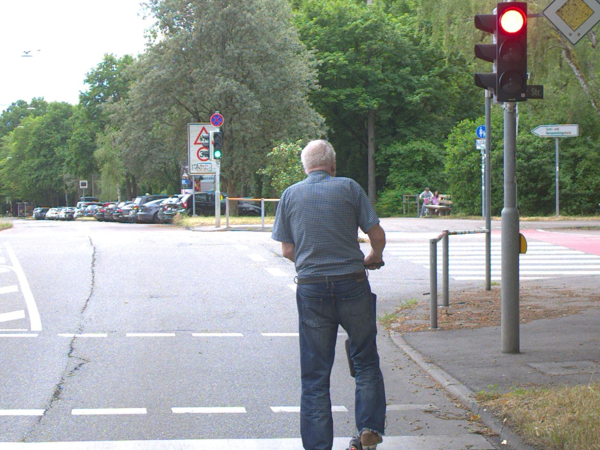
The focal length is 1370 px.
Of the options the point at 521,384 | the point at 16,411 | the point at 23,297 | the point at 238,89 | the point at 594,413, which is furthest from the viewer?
the point at 238,89

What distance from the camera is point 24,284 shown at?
20498 mm

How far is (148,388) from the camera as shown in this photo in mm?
10760

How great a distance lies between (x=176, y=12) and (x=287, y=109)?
6483 mm

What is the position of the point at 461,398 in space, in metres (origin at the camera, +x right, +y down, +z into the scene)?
(1.21, 1.29, 10.27)

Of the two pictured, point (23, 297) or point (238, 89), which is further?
point (238, 89)

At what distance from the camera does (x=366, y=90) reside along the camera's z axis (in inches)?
2381

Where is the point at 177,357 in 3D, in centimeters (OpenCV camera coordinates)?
(-113, 122, 1265)

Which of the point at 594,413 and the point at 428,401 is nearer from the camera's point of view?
the point at 594,413

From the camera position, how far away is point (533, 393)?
994cm

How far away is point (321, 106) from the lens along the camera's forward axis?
5296cm

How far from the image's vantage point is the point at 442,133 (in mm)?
61964

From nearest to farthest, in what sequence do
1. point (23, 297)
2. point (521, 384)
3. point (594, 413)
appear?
1. point (594, 413)
2. point (521, 384)
3. point (23, 297)

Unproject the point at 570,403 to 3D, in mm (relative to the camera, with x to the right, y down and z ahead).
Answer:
(1697, 1111, 8619)

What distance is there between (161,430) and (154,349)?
4355 mm

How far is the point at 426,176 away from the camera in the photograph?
60076 mm

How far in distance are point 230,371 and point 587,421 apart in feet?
14.6

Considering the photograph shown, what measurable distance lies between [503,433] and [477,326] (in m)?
6.35

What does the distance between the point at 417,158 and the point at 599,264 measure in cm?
3558

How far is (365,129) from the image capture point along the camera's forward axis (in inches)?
2521

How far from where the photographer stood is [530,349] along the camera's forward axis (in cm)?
1284

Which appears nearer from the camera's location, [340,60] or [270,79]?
[270,79]

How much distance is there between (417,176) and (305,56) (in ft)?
24.3
